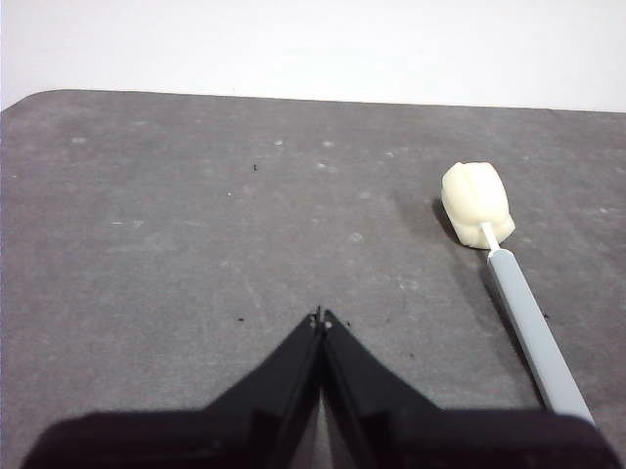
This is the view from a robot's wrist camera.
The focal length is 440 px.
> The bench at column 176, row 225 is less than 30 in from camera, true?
yes
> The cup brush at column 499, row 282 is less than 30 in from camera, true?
yes
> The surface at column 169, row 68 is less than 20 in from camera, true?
no
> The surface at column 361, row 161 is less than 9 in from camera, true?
no
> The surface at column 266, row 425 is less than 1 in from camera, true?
no
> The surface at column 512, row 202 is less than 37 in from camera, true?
yes
